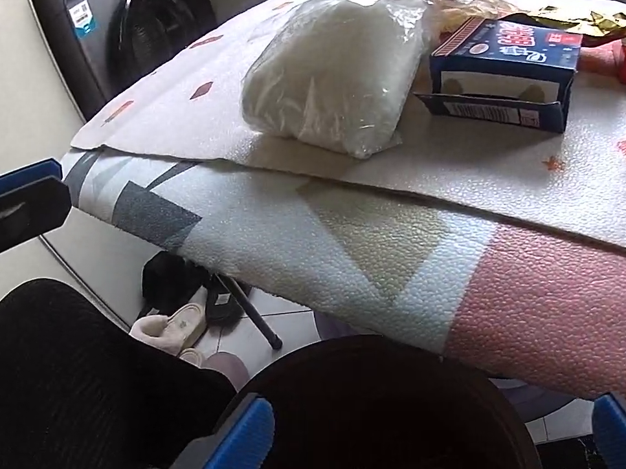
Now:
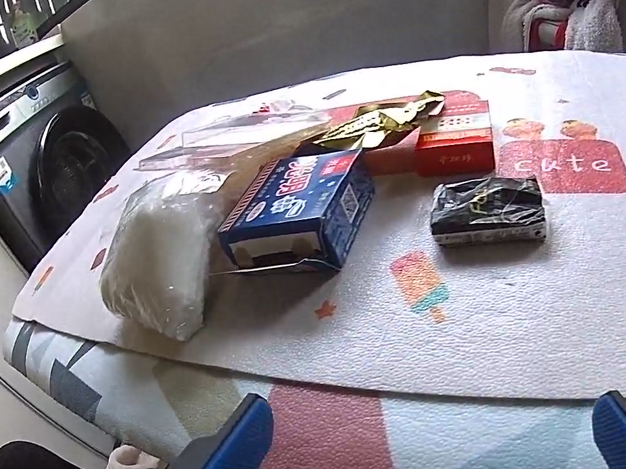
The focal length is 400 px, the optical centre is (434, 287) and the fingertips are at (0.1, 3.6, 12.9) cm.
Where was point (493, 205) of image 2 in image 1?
out of view
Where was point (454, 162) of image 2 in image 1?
out of view
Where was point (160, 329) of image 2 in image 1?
[336, 138]
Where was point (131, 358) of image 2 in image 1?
[261, 176]
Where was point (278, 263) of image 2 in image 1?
[501, 105]
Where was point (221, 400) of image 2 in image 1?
[417, 230]
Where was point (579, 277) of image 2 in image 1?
out of view
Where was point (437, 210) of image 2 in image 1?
out of view
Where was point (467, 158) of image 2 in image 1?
out of view
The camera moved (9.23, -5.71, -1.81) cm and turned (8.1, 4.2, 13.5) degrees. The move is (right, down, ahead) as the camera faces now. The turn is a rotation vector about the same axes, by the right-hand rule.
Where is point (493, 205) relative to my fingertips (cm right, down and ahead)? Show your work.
In image 1: out of view, so can't triangulate
Estimated depth ≈ 21.9 cm
Right of the camera = (x − centre x) × depth / focal length = (493 − 434) × 21.9 / 400 = 3.2 cm
Down from the camera = (y − centre y) × depth / focal length = (205 − 287) × 21.9 / 400 = -4.5 cm
Offset = (right, down, depth) − fingertips = (3.2, -4.5, 21.9) − (0.1, 3.6, 12.9) = (3.1, -8.1, 9.0) cm
Would closing now pinch that exact spot? no
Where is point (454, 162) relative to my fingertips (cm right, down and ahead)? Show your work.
In image 1: out of view, so can't triangulate
Estimated depth ≈ 27.3 cm
Right of the camera ≈ 1.4 cm
Down from the camera ≈ -8.8 cm
Offset = (right, down, depth) − fingertips = (1.4, -8.8, 27.3) − (0.1, 3.6, 12.9) = (1.3, -12.4, 14.4) cm
Would closing now pinch that exact spot? no
